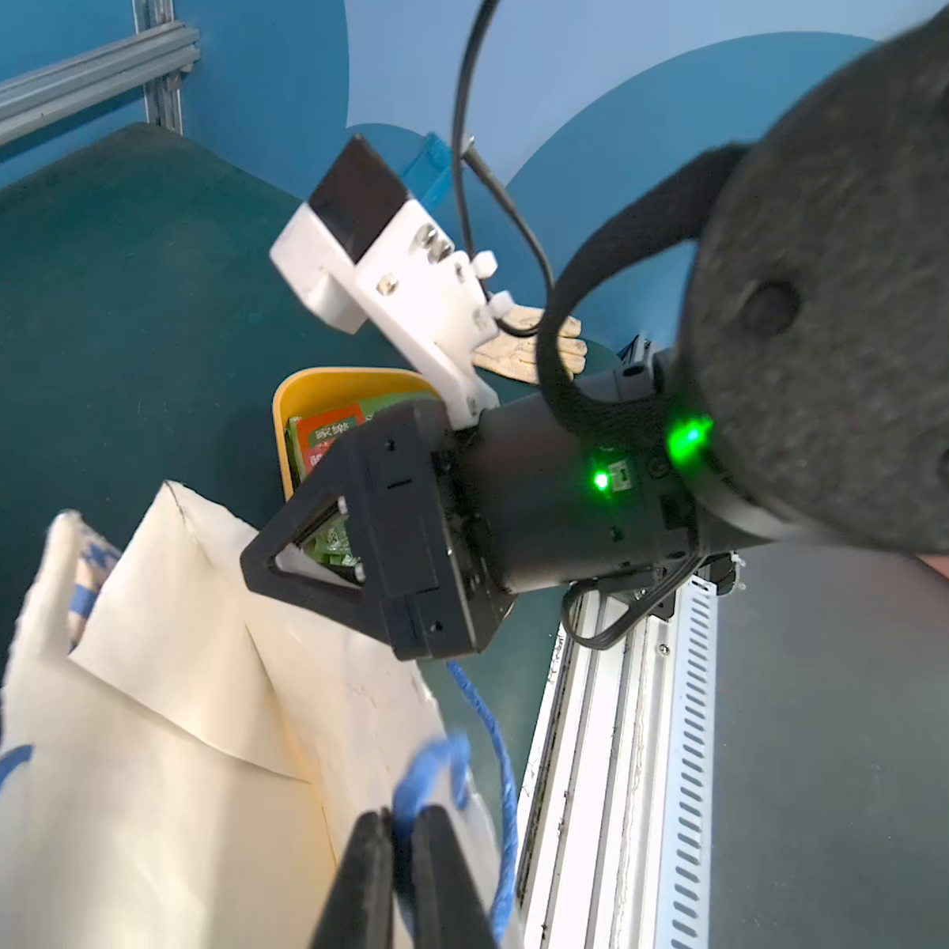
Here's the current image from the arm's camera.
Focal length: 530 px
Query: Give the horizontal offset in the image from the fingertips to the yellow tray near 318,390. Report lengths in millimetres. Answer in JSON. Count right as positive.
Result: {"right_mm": -76}
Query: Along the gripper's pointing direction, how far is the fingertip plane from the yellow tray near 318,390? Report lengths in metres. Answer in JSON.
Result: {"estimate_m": 0.398}
